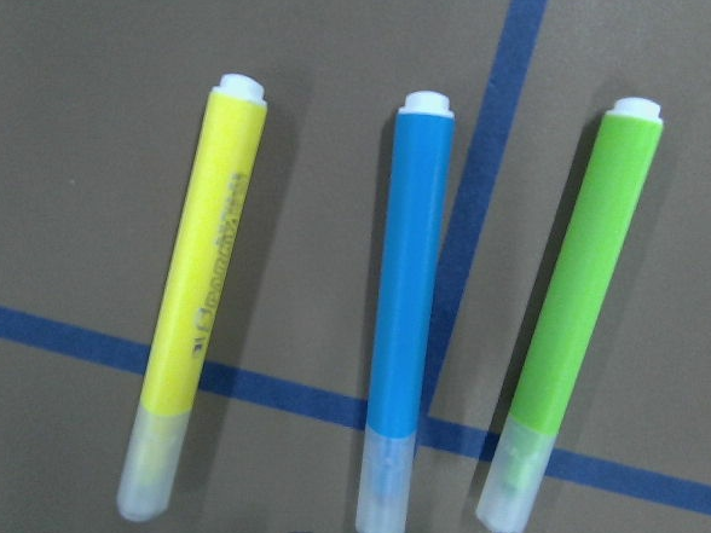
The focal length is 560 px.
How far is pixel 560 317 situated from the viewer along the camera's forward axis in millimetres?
160

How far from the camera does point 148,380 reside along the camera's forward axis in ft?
0.532

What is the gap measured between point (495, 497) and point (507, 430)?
0.83 inches

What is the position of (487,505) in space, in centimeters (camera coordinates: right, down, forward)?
(4.1, 7.4, 17.3)

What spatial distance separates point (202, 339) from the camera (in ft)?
0.531

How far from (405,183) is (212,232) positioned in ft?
0.179

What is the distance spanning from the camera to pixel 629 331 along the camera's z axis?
0.566 feet

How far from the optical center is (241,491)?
18.1 centimetres

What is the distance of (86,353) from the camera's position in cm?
17.2

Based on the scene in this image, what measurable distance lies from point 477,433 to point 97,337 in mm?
122

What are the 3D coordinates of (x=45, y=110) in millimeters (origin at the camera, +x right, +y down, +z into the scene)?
(-89, -45, 159)

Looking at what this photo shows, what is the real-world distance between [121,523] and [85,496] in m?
0.015

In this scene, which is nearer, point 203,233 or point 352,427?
point 203,233

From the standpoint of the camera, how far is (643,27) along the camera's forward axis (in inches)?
6.15

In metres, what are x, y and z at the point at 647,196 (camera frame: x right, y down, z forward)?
(0.086, -0.021, 0.165)

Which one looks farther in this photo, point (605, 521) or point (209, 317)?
point (605, 521)

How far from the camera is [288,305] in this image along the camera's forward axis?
0.170 meters

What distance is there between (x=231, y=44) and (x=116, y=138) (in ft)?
0.141

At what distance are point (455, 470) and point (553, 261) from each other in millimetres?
74

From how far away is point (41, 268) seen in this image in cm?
16.7

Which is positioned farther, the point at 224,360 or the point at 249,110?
the point at 224,360
